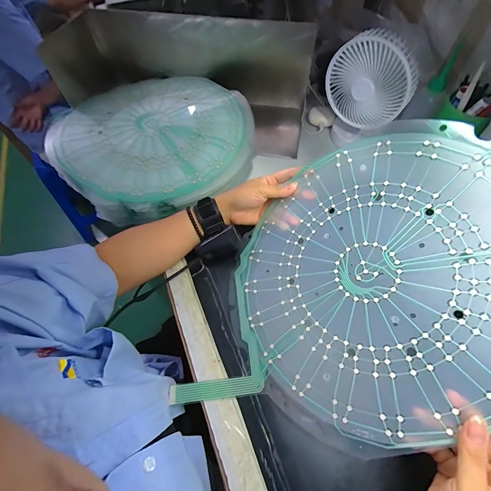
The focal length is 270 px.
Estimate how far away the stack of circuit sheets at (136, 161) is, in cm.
53.2
